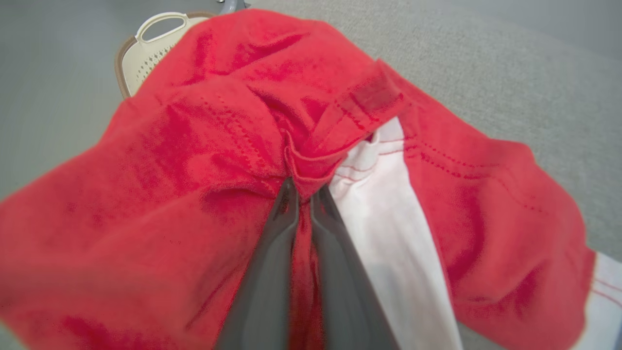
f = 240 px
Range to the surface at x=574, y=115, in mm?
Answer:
126 mm or so.
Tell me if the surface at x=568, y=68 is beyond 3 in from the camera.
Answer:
yes
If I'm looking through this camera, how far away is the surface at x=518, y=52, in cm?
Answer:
I'd estimate 15 cm.
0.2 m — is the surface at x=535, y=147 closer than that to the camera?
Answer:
yes
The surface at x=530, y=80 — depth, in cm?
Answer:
Roughly 14 cm.
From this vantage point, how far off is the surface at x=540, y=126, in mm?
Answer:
123 mm.
